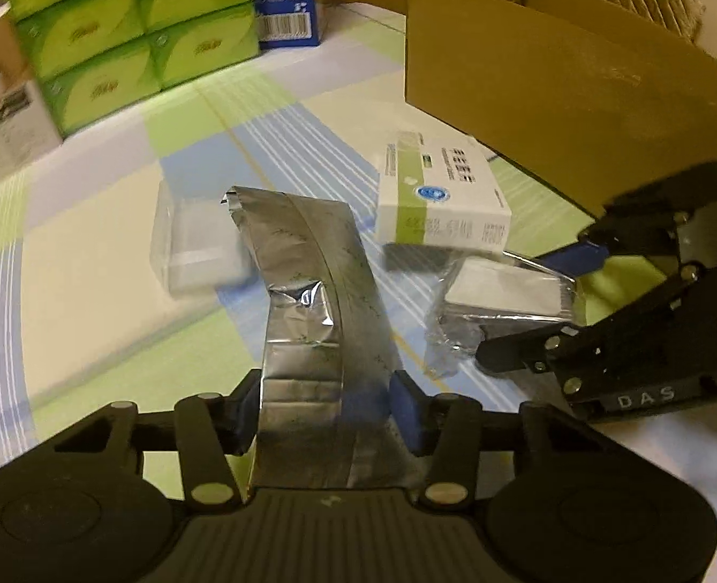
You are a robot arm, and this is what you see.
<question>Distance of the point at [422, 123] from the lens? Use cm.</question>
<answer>Roughly 32.9 centimetres from the viewpoint.</answer>
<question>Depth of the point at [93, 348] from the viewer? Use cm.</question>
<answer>Around 20.1 centimetres.</answer>
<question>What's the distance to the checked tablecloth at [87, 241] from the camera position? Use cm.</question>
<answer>25.0 centimetres.</answer>
